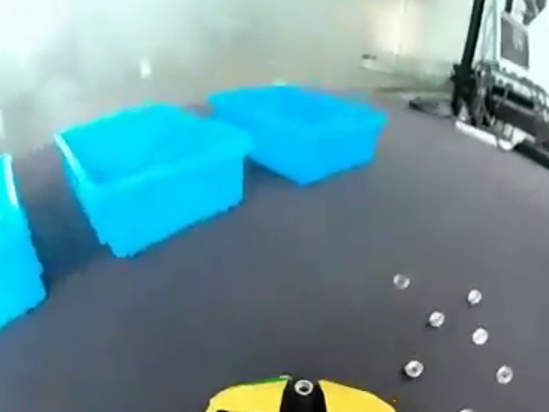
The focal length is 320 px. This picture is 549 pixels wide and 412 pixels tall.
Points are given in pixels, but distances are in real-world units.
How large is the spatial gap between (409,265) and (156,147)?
26.3 centimetres

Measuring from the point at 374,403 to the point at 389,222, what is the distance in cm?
17.5

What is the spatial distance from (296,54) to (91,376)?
26.92 inches

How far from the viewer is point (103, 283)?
0.556ft

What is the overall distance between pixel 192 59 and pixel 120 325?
1.574 ft

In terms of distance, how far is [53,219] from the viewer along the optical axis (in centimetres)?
22.3

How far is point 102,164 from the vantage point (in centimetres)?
28.4

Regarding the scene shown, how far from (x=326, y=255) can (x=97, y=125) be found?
0.814 feet

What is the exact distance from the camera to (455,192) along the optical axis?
0.960 feet

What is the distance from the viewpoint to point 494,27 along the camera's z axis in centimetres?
49.7

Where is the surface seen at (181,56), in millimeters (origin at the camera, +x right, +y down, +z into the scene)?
(-161, -256, 484)

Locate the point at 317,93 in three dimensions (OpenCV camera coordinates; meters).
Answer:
(0.049, -0.136, 0.363)

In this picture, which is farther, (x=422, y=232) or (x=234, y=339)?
(x=422, y=232)

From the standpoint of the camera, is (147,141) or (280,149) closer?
(280,149)

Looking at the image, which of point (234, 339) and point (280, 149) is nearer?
point (234, 339)

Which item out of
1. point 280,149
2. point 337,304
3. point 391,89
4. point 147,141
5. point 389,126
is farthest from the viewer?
point 391,89

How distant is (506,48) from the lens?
36.91 inches

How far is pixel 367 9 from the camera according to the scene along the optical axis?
707mm

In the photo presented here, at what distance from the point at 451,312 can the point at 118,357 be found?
0.19 meters

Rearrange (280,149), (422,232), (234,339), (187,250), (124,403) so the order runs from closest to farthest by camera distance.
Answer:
(124,403)
(234,339)
(187,250)
(422,232)
(280,149)

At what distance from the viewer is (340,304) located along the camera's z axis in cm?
16.6

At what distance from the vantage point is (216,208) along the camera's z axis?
9.15 inches

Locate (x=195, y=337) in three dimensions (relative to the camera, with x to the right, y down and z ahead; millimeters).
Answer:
(-40, 63, 144)
